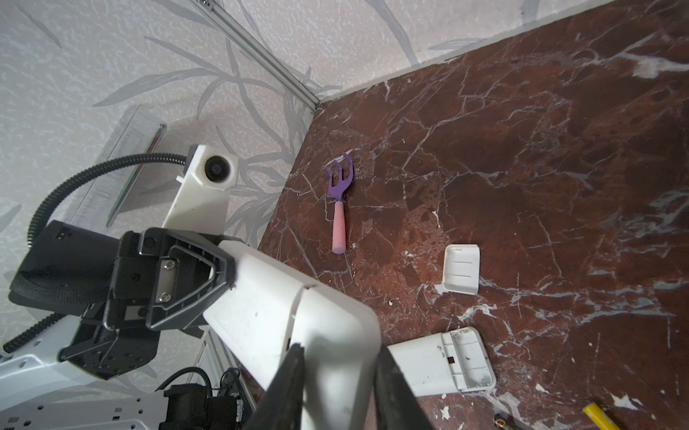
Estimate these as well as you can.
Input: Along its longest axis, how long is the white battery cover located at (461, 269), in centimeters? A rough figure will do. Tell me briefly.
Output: Around 5 centimeters, longest side.
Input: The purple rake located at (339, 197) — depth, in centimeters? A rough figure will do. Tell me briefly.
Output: I'd estimate 51 centimeters.
